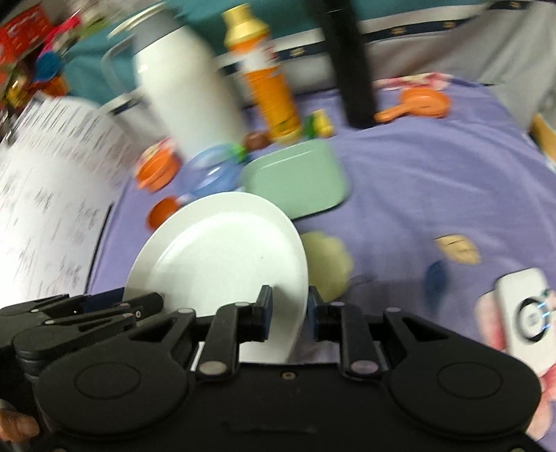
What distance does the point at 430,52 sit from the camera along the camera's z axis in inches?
12.88

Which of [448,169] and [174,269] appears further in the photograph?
[448,169]

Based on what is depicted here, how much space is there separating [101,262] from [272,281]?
42.7cm

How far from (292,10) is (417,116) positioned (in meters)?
0.26

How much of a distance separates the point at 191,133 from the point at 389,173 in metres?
0.32

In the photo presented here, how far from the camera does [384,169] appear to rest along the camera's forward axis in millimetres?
314

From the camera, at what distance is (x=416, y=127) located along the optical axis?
0.34 metres

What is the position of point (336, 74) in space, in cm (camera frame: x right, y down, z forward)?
(7.1, -22.6, 32.5)

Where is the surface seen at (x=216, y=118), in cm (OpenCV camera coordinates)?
(-11.9, -18.6, 39.2)

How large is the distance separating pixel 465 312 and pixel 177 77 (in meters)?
0.47

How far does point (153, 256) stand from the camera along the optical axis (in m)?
0.21

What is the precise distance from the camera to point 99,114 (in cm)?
48.0

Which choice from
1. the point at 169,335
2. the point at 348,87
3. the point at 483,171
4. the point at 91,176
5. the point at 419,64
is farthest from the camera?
the point at 91,176

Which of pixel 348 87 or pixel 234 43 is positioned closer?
pixel 234 43

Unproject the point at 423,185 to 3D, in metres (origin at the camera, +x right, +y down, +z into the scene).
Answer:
(0.164, -0.053, 0.278)

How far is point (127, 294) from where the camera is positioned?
0.19m

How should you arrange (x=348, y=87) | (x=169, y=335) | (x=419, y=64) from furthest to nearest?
1. (x=419, y=64)
2. (x=348, y=87)
3. (x=169, y=335)

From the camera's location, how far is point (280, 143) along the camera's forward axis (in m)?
0.41

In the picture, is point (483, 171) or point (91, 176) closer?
point (483, 171)

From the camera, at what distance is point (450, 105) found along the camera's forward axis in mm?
338

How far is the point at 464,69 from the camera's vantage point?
34.5 centimetres

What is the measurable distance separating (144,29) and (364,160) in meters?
0.39

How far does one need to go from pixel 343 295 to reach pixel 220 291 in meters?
0.12
